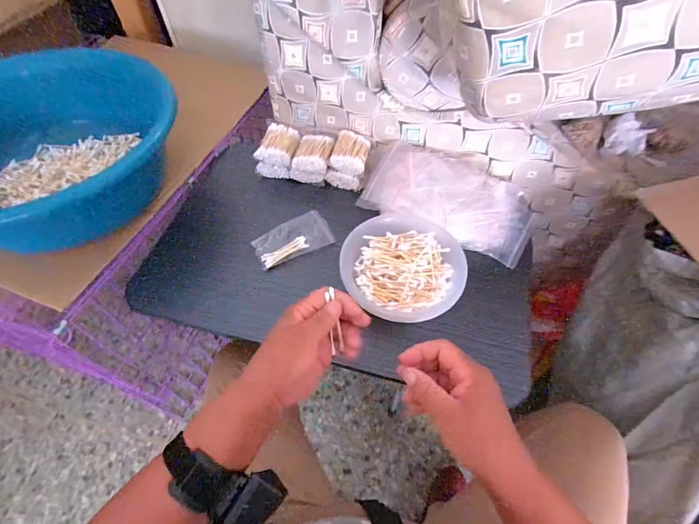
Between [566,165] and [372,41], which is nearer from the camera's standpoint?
[372,41]

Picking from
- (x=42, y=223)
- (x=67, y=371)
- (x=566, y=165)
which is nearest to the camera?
(x=42, y=223)

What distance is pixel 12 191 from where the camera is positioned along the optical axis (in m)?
0.563

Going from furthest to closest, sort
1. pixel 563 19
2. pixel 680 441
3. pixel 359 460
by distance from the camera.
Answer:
1. pixel 359 460
2. pixel 680 441
3. pixel 563 19

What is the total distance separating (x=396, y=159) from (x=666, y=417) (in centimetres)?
52.0

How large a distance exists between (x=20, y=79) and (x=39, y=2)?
1.257 ft

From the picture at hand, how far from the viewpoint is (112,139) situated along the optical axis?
2.204 ft

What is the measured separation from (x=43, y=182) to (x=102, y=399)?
59.3 centimetres

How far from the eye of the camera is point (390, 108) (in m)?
0.596

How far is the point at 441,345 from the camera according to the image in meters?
0.347

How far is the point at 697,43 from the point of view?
0.319 metres

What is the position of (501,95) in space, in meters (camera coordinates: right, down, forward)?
(0.165, -0.182, 0.403)

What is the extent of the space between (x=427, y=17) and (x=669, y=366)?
21.32 inches

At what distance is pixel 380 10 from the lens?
1.600 ft

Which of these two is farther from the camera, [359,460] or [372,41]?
[359,460]

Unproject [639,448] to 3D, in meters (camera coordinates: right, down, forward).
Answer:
(0.404, 0.260, 0.516)

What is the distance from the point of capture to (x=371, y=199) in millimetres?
608

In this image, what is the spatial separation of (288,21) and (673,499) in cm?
81.8

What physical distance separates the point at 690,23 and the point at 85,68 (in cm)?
90.0

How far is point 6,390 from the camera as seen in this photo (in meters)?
0.930

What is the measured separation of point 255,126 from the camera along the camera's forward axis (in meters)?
0.758

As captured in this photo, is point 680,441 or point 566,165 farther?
point 566,165

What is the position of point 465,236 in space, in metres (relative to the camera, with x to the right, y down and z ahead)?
(0.179, -0.039, 0.575)
